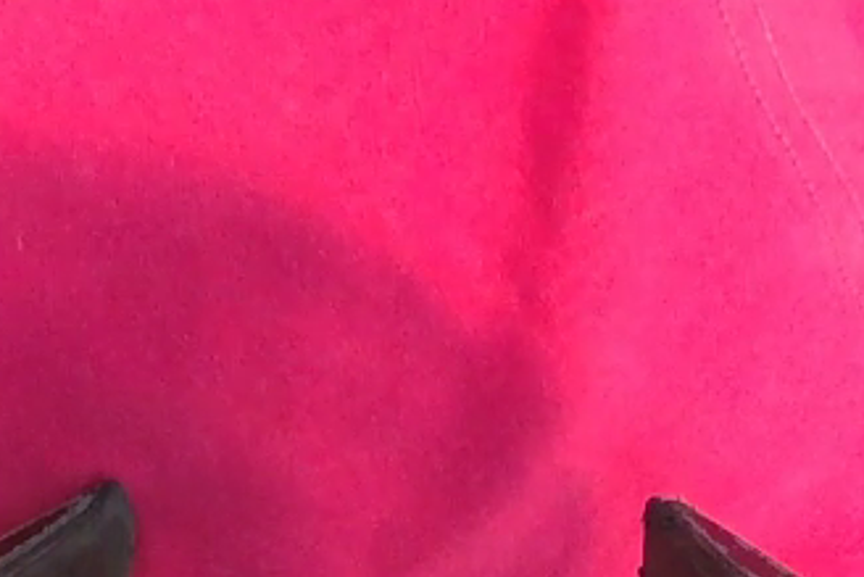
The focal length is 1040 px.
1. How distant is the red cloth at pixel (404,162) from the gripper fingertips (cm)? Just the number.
5
